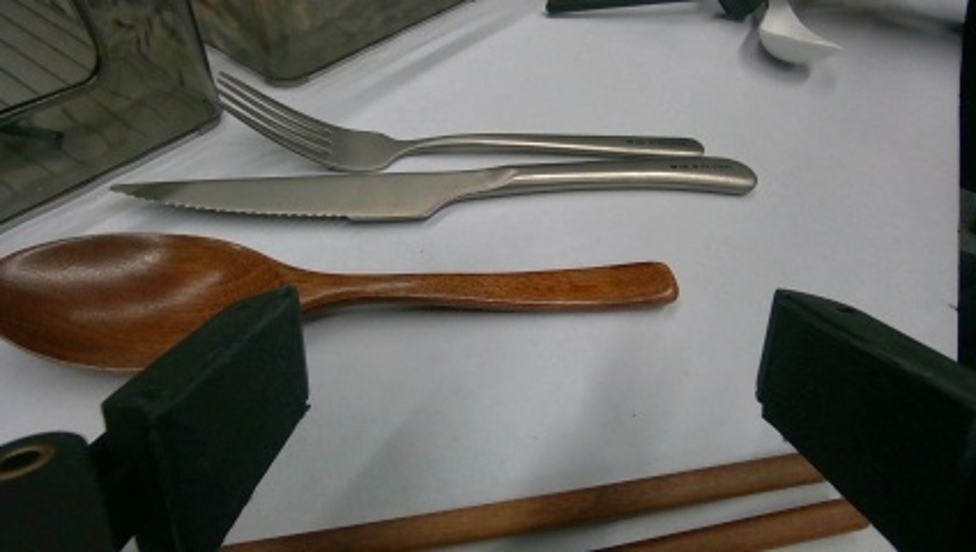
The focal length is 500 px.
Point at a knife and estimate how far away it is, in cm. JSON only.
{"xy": [394, 196], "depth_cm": 17.0}
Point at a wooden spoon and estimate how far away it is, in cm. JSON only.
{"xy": [107, 295], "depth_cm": 11.9}
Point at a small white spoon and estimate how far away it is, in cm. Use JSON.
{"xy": [795, 44], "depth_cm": 27.0}
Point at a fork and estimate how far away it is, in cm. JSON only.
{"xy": [351, 150], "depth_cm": 18.3}
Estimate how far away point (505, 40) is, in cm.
25.9
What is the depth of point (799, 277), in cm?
17.8
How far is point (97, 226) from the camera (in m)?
0.150
